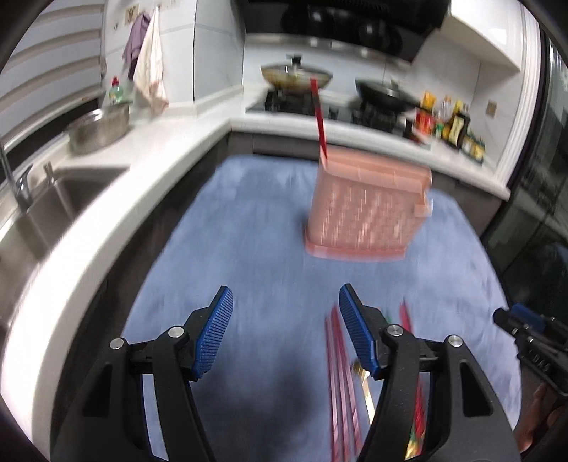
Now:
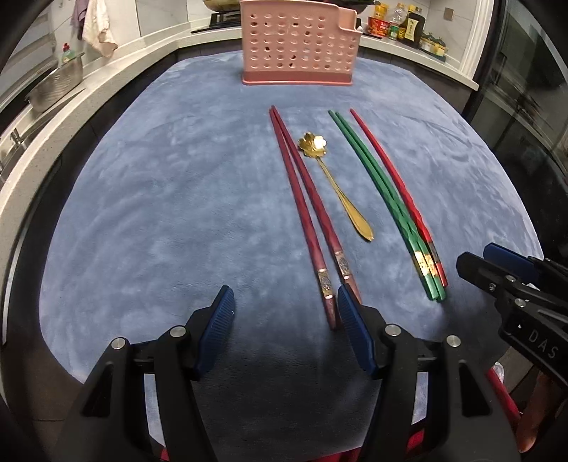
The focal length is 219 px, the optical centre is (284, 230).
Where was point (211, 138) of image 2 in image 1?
[279, 341]
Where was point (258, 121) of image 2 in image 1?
[321, 324]
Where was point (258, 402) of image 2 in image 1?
out of view
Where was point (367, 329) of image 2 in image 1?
on the gripper
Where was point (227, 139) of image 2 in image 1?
[293, 347]
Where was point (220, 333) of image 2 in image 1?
on the gripper
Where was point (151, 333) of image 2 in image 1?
out of view
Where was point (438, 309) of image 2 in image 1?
out of view
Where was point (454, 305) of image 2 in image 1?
out of view
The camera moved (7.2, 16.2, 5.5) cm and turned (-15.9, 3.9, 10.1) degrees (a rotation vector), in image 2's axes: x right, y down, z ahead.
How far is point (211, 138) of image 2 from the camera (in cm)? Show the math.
Match in image 1: (279, 341)
Lens distortion: too large to triangulate
Depth ~ 21.0 cm
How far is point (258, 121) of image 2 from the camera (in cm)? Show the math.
Match in image 1: (321, 324)
Lens distortion: too large to triangulate
Depth ~ 22.8 cm
